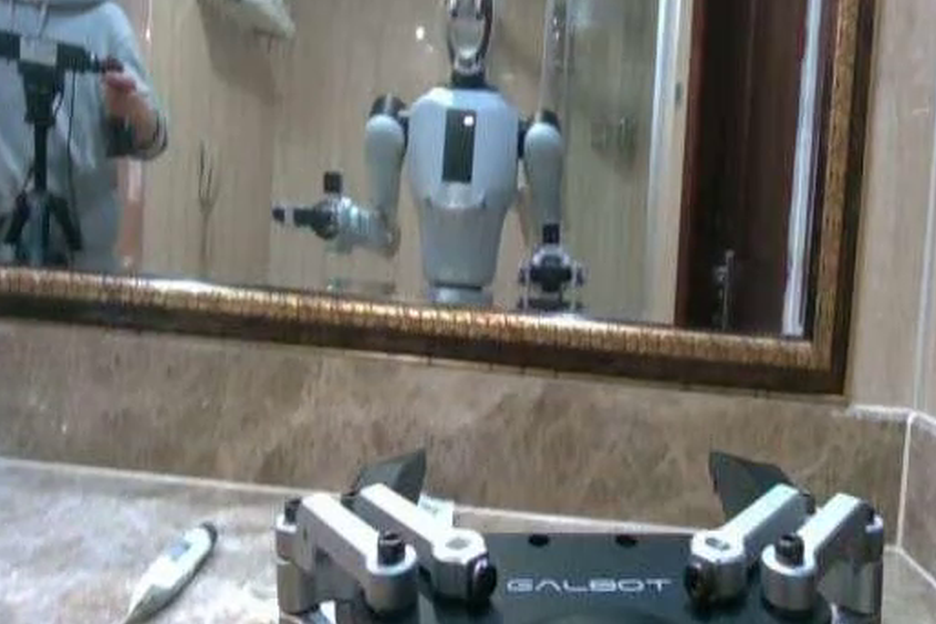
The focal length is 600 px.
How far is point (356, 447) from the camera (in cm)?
69.7
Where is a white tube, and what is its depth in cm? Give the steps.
Location: (174, 572)
Endpoints: (124, 620), (216, 528)
Apparent span = sqrt((216 - 124)^2 + (620 - 528)^2) = 130 px
Physical span: about 10.6 cm
Distance = focal length * physical span / apparent span = 600 * 10.6 / 130 = 48.9 cm
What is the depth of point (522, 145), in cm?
155.8
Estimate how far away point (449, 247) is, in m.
1.52
